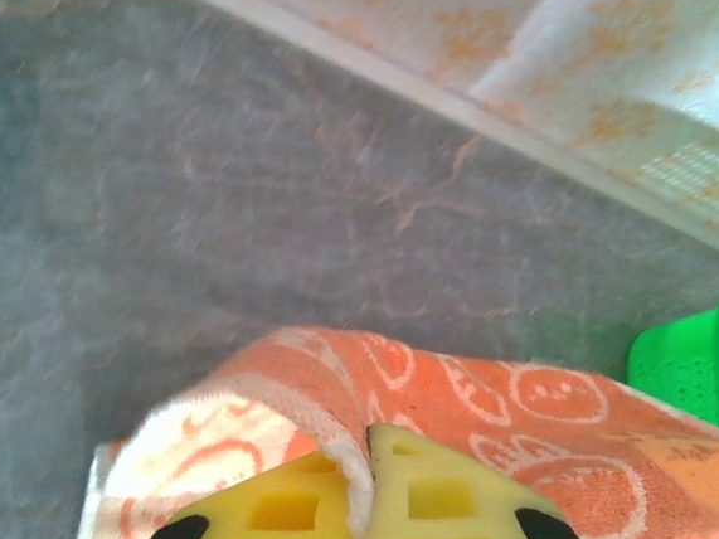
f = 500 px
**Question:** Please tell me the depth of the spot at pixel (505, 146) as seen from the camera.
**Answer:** Roughly 378 millimeters.

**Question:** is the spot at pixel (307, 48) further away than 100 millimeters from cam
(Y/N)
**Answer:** Y

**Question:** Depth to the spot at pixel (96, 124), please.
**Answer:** I'd say 256 millimeters.

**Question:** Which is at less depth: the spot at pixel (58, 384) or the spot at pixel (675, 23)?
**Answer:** Pretty sure it's the spot at pixel (58, 384).

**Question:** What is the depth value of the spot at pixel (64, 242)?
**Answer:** Its depth is about 240 millimeters.

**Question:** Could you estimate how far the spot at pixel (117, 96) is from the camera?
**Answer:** The depth is 262 millimeters.

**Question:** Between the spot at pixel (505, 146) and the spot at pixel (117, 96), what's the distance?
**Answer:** Close to 267 millimeters.

